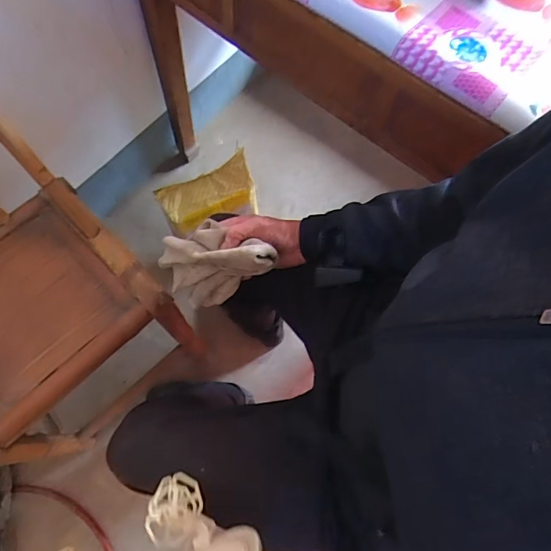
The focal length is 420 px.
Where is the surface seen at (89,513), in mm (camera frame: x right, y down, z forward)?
(-476, 609, 1072)

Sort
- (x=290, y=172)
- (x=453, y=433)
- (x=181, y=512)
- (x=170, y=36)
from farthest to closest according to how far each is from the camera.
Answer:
(x=290, y=172) → (x=170, y=36) → (x=181, y=512) → (x=453, y=433)

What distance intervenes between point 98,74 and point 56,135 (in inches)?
7.38

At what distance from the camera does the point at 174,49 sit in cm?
104.4

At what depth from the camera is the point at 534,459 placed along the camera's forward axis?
199mm

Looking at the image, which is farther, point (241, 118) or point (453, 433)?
point (241, 118)

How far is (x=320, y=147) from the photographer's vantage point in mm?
1421

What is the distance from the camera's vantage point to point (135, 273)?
758 millimetres

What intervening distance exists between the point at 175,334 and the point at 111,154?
1.858 ft

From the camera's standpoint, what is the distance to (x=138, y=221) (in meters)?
1.31

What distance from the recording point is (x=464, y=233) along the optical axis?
1.047 feet

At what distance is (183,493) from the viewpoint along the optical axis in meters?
0.56

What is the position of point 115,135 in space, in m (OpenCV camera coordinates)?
(-0.435, -0.382, 1.143)

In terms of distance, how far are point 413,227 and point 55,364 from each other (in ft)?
2.12

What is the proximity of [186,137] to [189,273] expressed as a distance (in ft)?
2.70

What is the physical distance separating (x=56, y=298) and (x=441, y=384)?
28.50 inches

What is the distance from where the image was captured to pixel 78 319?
2.527ft

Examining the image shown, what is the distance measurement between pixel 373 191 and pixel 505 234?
43.01 inches

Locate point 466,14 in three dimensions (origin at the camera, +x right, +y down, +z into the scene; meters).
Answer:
(0.260, -0.355, 0.570)

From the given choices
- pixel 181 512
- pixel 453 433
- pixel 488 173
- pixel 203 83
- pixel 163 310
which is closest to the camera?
pixel 453 433

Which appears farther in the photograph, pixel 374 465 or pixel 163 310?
pixel 163 310

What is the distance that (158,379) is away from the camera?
3.575 ft

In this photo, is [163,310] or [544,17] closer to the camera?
[544,17]
